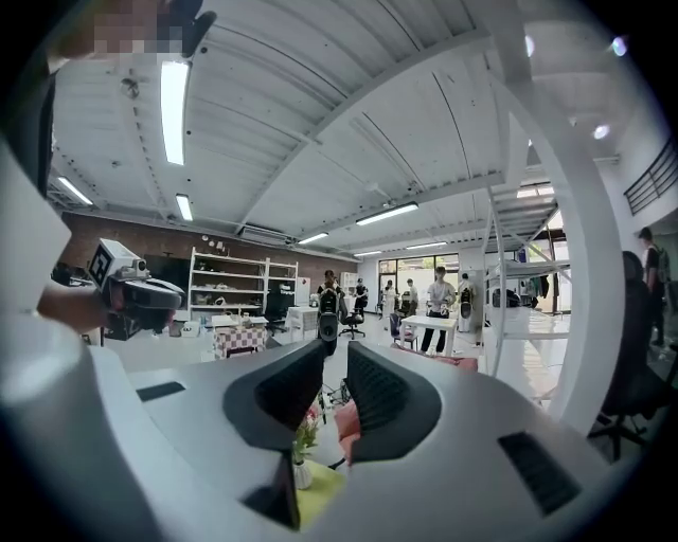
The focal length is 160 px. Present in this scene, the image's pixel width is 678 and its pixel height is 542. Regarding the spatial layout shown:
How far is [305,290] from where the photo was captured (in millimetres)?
5547

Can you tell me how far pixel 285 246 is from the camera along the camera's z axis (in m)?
5.420

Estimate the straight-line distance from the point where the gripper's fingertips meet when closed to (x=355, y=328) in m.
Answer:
4.608

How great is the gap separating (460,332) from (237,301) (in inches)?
254.55

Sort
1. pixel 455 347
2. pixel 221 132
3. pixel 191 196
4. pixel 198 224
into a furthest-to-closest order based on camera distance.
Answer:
pixel 198 224 > pixel 455 347 > pixel 191 196 > pixel 221 132

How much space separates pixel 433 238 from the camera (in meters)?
4.335

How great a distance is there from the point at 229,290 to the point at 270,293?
115.9 centimetres

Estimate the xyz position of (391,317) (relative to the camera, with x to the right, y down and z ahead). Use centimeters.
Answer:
(104.1, 96.4, 276.5)

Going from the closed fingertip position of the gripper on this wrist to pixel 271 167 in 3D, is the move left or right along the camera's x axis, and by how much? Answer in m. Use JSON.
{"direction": "left", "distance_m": 0.909}

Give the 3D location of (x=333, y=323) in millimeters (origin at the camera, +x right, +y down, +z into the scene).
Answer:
(-28, 1070, 2803)

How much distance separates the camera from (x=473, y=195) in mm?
2241

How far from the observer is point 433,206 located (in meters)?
2.895

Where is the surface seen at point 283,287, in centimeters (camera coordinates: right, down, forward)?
(-167.0, 74.3, 504.2)

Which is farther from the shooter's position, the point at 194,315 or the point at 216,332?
the point at 194,315

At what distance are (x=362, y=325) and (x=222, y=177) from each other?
5.306 m

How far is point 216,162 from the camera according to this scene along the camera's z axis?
1.765 m

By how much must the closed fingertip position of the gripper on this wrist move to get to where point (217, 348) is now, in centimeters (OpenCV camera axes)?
(-147.7, 101.9, 151.9)

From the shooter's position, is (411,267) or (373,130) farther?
(411,267)

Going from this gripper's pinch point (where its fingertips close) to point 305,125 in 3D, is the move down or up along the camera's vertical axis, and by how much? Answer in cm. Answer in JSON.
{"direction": "up", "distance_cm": 154.2}

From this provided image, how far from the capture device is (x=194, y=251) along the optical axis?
3.220 m

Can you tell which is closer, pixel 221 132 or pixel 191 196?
pixel 221 132

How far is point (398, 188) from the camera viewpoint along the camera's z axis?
8.055ft

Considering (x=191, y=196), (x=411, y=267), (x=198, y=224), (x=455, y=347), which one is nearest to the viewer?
(x=191, y=196)

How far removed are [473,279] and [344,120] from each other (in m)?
5.470

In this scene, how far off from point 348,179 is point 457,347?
161.36 inches

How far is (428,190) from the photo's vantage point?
234.9cm

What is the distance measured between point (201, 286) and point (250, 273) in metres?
1.469
